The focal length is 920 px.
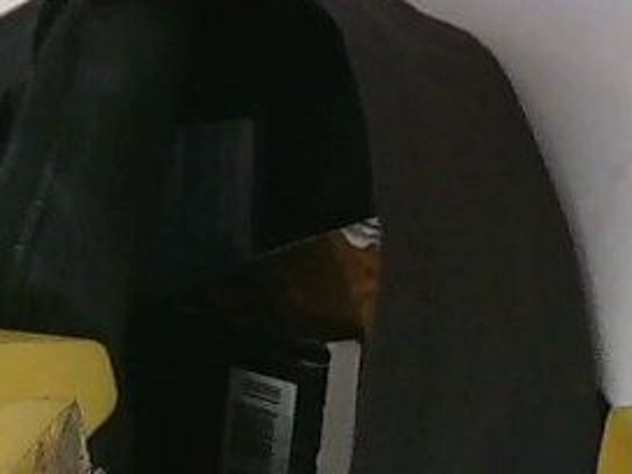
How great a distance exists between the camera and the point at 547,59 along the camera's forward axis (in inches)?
11.92

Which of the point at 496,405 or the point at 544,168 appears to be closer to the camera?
the point at 496,405

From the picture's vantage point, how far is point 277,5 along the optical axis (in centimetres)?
26.3

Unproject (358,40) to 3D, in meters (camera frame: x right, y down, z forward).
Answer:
(0.010, -0.047, 0.216)

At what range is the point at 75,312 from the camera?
193 millimetres

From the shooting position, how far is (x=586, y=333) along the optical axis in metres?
0.264

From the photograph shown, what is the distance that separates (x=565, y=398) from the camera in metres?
0.250

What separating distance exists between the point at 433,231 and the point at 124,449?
0.275 ft

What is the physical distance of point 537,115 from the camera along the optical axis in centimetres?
30.4

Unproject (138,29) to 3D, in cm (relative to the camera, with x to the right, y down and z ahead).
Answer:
(-4.3, -5.0, 21.6)

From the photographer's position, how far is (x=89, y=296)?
0.637 ft

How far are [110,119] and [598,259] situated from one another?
156 mm

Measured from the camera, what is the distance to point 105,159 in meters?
0.203

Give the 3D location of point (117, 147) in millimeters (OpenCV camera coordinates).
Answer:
(-45, -20, 205)

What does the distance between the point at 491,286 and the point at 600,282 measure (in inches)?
2.59

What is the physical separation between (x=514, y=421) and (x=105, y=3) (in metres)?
0.143

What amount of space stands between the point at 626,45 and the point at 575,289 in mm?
80

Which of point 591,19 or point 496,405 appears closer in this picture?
point 496,405

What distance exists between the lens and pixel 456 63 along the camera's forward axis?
0.271m
